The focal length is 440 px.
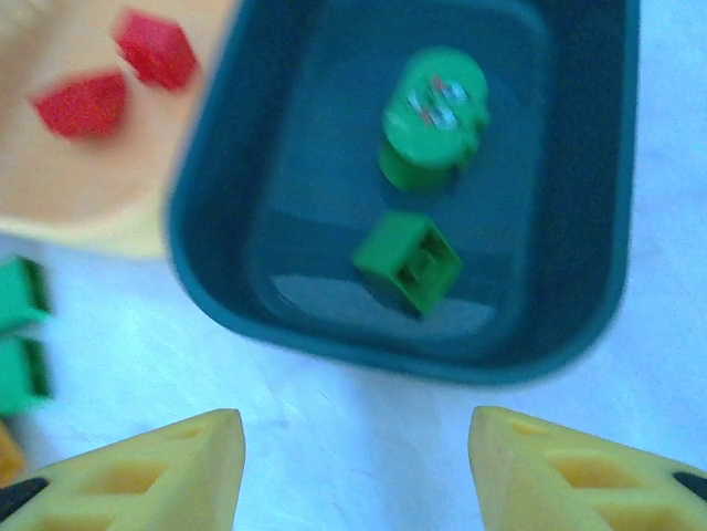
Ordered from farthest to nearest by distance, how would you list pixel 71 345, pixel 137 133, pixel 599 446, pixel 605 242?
pixel 137 133
pixel 71 345
pixel 605 242
pixel 599 446

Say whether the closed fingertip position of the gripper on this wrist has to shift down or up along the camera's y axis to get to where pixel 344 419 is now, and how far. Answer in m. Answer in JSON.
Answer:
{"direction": "down", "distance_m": 0.035}

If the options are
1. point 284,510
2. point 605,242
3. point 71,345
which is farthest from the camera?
point 71,345

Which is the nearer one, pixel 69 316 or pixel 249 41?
pixel 249 41

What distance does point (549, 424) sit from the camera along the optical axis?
0.08m

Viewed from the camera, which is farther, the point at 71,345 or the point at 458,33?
the point at 458,33

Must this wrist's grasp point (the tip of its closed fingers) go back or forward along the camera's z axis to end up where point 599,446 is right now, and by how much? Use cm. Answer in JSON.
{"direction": "back", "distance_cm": 2.2}

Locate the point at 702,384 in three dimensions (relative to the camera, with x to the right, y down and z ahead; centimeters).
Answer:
(15.8, 5.3, 19.3)

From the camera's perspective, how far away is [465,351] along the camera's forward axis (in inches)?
7.80

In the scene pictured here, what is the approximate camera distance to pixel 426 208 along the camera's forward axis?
222 millimetres

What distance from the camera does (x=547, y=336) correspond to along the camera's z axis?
0.16m

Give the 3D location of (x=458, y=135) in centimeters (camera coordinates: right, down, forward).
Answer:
(5.0, -5.9, 19.6)

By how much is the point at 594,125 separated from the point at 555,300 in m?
0.07

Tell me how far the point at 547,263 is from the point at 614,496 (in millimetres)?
151

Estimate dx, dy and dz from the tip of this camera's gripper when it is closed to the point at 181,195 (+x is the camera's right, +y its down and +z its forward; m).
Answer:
(-0.063, -0.061, 0.066)

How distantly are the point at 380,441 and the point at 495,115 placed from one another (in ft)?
0.59

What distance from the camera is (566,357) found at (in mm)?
137

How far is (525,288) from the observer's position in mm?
204

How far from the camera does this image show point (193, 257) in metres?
0.16

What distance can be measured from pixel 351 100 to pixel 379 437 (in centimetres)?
17.7

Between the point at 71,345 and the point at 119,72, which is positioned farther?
the point at 119,72

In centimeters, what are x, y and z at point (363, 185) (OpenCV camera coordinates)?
(0.8, -4.3, 22.7)

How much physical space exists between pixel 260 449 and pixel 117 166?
0.17 meters

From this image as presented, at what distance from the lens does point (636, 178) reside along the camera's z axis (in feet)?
0.73

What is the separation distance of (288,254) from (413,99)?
95 mm

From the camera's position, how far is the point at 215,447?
0.08m

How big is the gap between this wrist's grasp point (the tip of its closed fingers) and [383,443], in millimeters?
111
